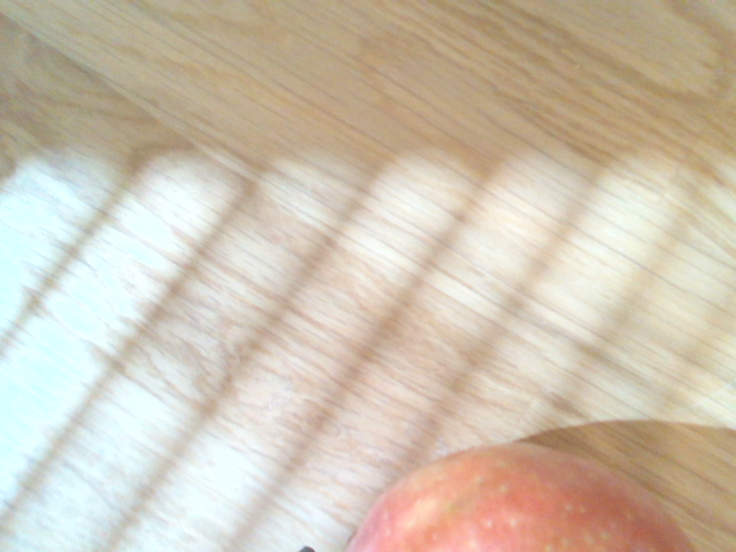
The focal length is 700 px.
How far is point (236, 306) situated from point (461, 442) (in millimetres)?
61

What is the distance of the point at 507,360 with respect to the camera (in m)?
0.165

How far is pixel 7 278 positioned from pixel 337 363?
77 mm

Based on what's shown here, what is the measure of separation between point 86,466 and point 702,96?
0.169m

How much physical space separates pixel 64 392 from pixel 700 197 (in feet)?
0.511

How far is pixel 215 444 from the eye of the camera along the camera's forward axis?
159 millimetres

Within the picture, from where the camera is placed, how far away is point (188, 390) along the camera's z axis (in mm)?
160

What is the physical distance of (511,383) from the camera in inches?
6.47

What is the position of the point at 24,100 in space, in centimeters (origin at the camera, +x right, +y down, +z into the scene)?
(-7.9, -3.9, 16.2)

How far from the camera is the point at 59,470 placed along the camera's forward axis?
0.516ft

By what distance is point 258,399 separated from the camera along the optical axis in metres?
0.161

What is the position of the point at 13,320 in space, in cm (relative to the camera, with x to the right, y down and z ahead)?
(-8.0, 1.1, 15.8)

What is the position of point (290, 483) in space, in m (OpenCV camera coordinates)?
(-0.018, 0.049, 0.160)

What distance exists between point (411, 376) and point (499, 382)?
0.069ft

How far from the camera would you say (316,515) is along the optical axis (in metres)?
0.160

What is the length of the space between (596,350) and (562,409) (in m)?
0.016

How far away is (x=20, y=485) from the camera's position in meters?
0.157

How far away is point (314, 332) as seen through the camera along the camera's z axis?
162 millimetres
